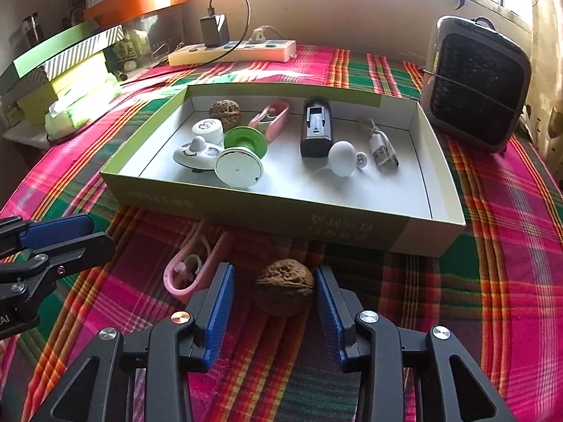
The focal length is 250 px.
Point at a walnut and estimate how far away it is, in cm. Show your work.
Location: (285, 285)
Edge pixels: (254, 287), (313, 287)
Apparent span = 313 - 254 = 59 px
Actual span ≈ 2.6 cm
Distance = focal length · actual span / apparent span = 250 · 2.6 / 59 = 11.0 cm
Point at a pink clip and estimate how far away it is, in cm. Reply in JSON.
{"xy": [272, 121], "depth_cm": 21.6}
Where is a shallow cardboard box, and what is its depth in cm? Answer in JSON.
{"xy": [402, 221], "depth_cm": 11.5}
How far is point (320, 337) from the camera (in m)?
0.11
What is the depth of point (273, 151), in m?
0.20
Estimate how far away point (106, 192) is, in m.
0.19
